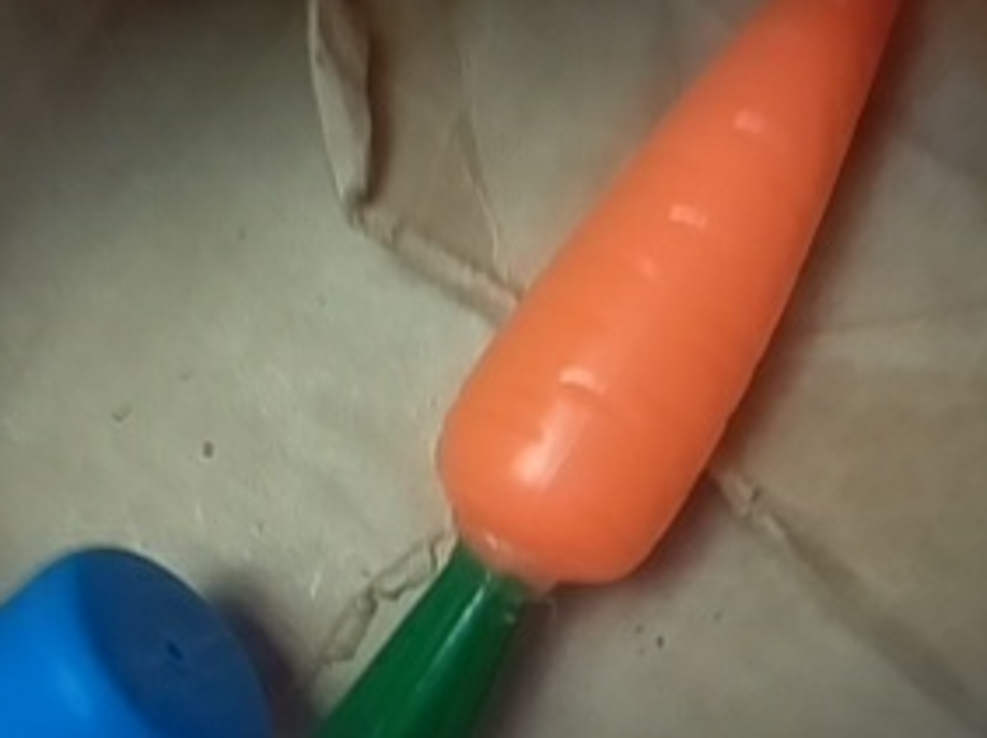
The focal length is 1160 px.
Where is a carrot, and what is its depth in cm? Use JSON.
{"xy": [684, 292], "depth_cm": 13.0}
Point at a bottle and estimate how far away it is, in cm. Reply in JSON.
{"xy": [68, 711], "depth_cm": 11.6}
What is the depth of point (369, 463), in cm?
15.8
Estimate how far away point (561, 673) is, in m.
0.152
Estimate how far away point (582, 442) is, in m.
0.128
